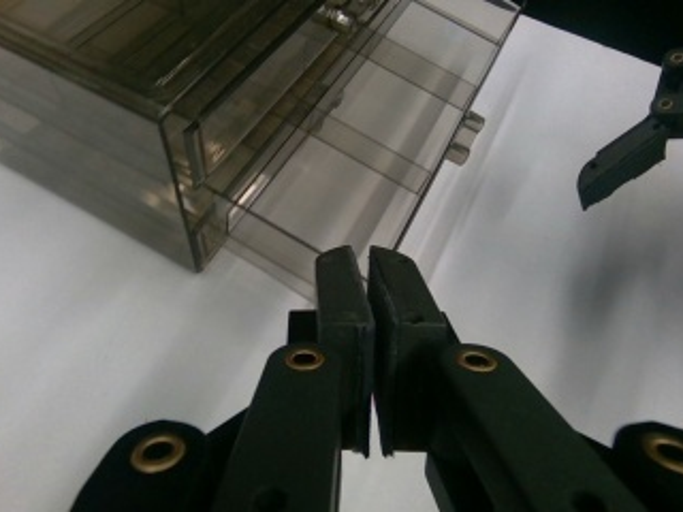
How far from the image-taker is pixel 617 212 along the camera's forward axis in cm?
29.0

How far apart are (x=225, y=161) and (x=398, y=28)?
0.222 metres

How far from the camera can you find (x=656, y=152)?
0.202 m

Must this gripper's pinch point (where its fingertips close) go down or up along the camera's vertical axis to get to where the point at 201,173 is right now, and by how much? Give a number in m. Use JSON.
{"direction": "up", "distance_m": 0.038}

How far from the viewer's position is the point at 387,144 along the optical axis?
28.7 centimetres

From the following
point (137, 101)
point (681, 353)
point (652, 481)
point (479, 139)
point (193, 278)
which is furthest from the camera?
point (479, 139)

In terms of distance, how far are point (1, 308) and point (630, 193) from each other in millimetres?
357

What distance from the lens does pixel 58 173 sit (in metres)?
0.209

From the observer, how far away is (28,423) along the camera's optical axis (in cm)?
18.3

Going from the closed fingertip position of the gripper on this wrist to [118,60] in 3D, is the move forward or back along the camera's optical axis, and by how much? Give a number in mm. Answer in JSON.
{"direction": "forward", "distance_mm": 34}

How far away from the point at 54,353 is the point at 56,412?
26 mm

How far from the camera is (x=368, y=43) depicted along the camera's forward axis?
0.301m

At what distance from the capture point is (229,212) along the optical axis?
0.181 m

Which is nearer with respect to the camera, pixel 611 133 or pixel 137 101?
pixel 137 101

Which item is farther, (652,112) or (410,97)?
(410,97)

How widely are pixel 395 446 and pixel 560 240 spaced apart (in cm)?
22.8

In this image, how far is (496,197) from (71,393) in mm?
244

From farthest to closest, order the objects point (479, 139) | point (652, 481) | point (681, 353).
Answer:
point (479, 139) > point (681, 353) > point (652, 481)

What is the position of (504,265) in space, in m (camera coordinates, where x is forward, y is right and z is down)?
(0.258, 0.089, 0.005)

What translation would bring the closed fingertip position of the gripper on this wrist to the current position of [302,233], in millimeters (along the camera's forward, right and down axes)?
(133, -26, -19)

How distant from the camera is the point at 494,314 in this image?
9.57 inches

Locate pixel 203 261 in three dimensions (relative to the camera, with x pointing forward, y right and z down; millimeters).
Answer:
(224, -68, 3)

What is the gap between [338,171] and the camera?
0.271 m

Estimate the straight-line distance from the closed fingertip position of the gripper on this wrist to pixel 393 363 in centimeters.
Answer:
3.8

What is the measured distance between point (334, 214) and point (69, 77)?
0.144 meters

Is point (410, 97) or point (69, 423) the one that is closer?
point (69, 423)

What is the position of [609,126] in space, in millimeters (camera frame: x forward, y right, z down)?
(326, 184, -89)
